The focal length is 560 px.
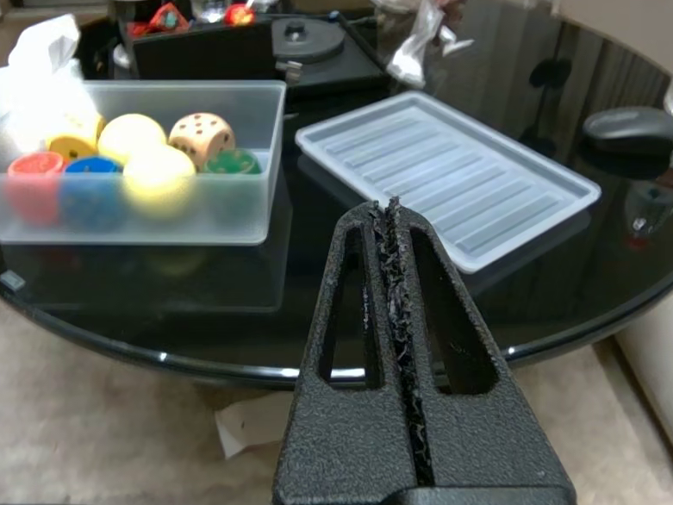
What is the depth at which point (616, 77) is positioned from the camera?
73.6 cm

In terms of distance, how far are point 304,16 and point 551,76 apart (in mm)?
398

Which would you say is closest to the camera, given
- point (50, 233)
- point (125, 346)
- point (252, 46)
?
point (125, 346)

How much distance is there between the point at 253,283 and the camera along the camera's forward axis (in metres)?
0.450

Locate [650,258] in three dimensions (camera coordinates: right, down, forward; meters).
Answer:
(0.265, 0.005, 0.471)

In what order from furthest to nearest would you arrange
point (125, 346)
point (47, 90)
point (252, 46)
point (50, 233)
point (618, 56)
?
1. point (618, 56)
2. point (252, 46)
3. point (47, 90)
4. point (50, 233)
5. point (125, 346)

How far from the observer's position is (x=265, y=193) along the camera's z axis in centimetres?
44.3

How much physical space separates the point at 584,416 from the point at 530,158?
458mm

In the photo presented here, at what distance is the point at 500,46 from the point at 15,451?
91.0 cm

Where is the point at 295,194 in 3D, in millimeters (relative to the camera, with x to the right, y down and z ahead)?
(-41, -57, 544)

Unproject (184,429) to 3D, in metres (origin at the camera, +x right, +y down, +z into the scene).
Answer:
(-0.221, 0.256, 0.805)

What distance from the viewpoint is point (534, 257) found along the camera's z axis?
1.555ft

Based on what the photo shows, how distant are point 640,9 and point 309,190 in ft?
3.665

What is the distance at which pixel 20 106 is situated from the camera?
0.525 meters

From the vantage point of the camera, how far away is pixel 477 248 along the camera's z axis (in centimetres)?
47.6

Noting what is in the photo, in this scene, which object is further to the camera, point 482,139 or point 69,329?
point 482,139

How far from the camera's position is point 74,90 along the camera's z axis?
1.816 feet

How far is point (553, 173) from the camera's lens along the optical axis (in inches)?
21.55

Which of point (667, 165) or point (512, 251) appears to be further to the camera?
point (667, 165)

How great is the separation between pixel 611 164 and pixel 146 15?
58.3cm

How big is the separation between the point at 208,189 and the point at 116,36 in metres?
0.554

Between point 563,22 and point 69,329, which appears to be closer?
point 69,329

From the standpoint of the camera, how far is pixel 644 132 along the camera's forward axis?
0.573 meters
